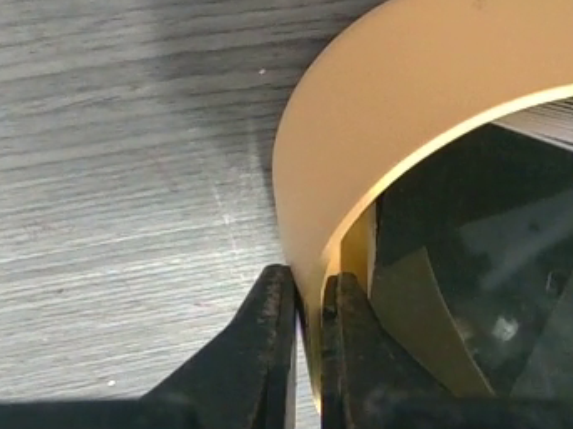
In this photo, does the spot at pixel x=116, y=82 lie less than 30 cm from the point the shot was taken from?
yes
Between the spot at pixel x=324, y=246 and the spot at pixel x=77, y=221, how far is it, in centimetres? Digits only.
6.5
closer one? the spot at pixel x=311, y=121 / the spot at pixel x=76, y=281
spot at pixel x=311, y=121
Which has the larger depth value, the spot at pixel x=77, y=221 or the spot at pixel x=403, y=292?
spot at pixel x=77, y=221
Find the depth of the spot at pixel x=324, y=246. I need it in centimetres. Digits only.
11.3
